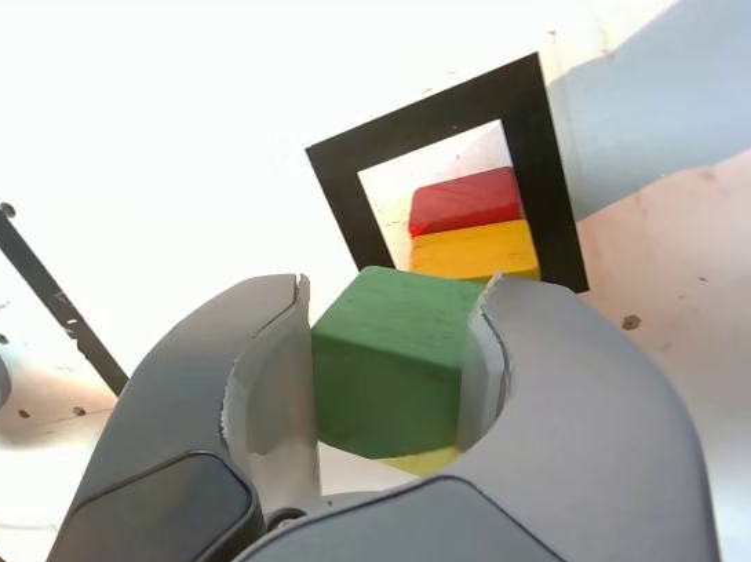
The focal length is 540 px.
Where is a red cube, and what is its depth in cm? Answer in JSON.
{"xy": [484, 199], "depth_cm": 20.2}
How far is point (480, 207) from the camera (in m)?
0.197
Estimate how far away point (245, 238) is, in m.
0.269
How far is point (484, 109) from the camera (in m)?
0.211
